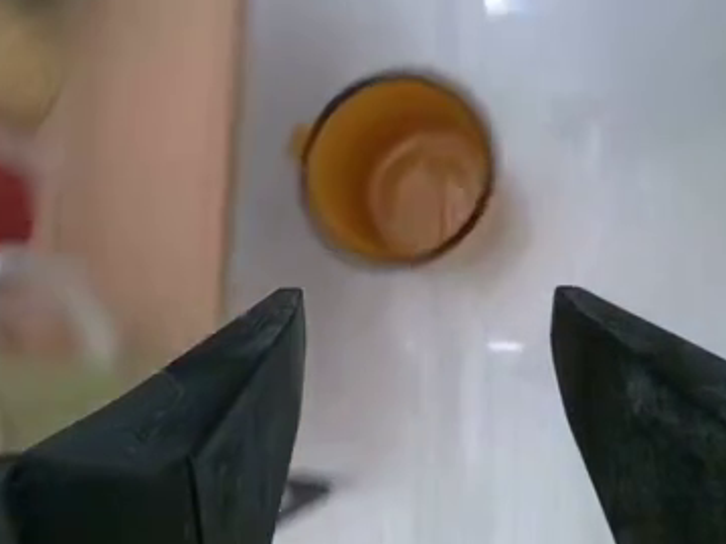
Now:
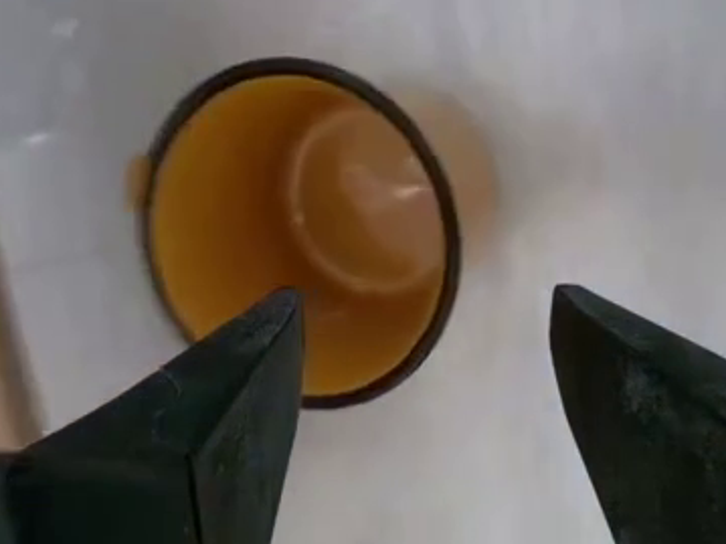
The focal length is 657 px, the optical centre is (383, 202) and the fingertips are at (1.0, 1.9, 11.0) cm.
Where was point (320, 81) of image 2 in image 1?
[430, 90]
